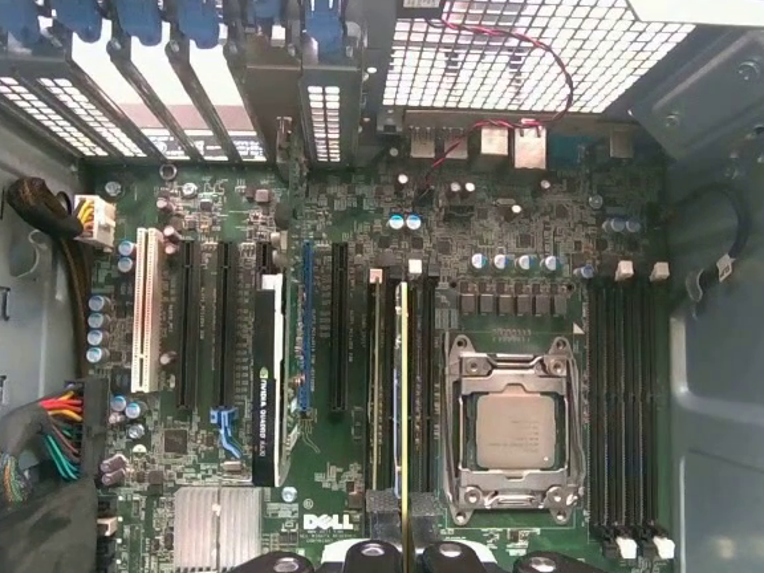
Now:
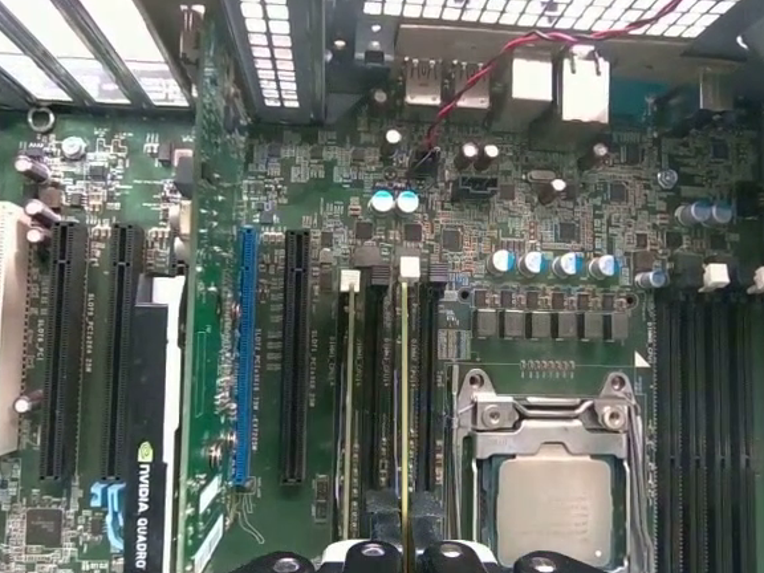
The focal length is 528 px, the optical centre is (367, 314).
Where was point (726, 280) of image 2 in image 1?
[631, 272]
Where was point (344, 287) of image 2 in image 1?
[372, 280]
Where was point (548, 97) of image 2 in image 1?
[505, 152]
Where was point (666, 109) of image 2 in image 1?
[593, 154]
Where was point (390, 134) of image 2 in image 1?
[401, 177]
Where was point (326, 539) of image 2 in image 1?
[361, 452]
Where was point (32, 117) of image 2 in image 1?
[162, 170]
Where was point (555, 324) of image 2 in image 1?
[515, 304]
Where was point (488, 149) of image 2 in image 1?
[468, 185]
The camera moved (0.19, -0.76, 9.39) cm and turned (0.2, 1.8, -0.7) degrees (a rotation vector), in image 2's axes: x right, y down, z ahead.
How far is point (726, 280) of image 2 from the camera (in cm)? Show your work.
Same point in image 1: (631, 272)
Lens distortion: small
Corrected for the turn = (631, 272) rotated by (-0.2, -1.8, 0.7) degrees = (611, 278)
Disparity in x = 611 − 726 = -115 px
Pixels from centre = 611 − 367 = 244 px
Depth = (focal length × move right − pixels from centre × move ahead) / disparity = (528 × 0.19 − 244 × 9.39) / (-115) = (100.32 − 2291.16) / (-115) = -2190.84 / (-115) = 19.1 cm
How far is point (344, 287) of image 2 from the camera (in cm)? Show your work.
Same point in image 1: (372, 280)
Lens distortion: small
Corrected for the turn = (372, 280) rotated by (-0.2, -1.8, 0.7) degrees = (356, 282)
Disparity in x = 356 − 344 = 12 px
Pixels from centre = 356 − 367 = -11 px
Depth = (focal length × move right − pixels from centre × move ahead) / disparity = (528 × 0.19 − (-11) × 9.39) / 12 = (100.32 − (-103.29)) / 12 = 203.61 / 12 = 17.0 cm
